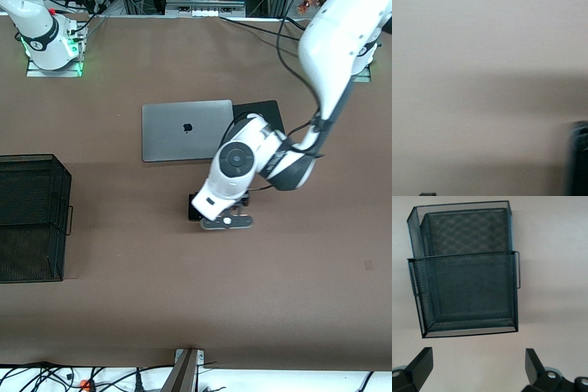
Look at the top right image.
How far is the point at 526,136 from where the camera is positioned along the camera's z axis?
9.53 inches

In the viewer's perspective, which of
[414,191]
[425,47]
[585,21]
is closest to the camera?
[585,21]

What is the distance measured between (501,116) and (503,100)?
0.013 meters

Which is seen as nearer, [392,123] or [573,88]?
[573,88]

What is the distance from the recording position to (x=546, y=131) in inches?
9.40

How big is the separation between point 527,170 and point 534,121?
39mm

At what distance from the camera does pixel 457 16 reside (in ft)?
0.760

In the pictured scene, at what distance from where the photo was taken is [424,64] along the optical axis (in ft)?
0.795

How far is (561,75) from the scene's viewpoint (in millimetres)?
228

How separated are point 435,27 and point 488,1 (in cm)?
4.3

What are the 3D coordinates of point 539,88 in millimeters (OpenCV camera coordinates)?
(37, -7, 233)

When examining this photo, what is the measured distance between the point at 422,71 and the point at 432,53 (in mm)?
15

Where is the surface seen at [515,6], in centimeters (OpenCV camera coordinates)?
(1.8, -6.5, 22.4)

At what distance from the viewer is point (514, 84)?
0.772ft

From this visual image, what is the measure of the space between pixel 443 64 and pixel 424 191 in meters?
0.101

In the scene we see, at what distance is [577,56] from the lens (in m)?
0.224

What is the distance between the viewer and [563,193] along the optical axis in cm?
24.6

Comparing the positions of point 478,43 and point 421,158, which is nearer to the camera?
point 478,43

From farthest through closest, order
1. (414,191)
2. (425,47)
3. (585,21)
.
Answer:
(414,191) → (425,47) → (585,21)

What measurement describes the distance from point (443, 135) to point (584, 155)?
106 mm

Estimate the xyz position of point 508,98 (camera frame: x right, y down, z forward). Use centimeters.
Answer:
(1.4, 0.1, 23.8)

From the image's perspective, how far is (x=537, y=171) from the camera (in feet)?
0.807
